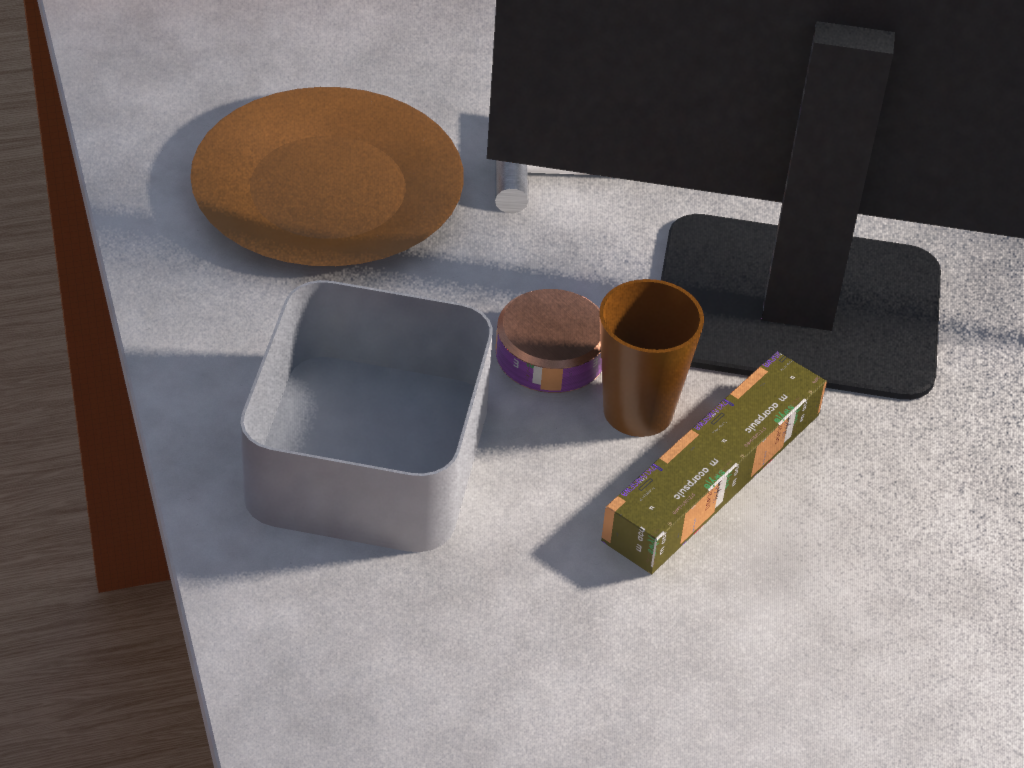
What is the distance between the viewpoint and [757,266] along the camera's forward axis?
1.791 metres

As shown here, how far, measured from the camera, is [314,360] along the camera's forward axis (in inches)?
67.02

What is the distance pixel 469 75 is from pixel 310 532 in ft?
1.752

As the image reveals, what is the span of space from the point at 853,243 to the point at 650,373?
0.293 metres

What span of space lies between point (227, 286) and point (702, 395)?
1.247 feet

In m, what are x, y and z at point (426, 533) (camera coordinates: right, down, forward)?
(-0.060, 0.104, 1.569)

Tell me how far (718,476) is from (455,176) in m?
0.388

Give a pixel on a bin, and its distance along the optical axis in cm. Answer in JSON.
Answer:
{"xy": [367, 411], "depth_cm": 166.9}

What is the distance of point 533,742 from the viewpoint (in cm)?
147.6

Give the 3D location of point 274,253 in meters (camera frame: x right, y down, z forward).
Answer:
(-0.186, -0.102, 1.761)

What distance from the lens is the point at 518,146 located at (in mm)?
1698

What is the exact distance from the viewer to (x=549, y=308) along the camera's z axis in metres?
1.709

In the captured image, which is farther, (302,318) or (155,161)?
(155,161)

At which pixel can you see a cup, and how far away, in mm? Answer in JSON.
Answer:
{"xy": [642, 373], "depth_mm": 1610}

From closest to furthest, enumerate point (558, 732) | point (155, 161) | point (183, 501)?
point (558, 732), point (183, 501), point (155, 161)

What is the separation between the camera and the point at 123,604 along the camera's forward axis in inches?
105.57

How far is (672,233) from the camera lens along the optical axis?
5.948ft

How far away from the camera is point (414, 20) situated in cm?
200.5

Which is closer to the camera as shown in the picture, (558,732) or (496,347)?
(558,732)
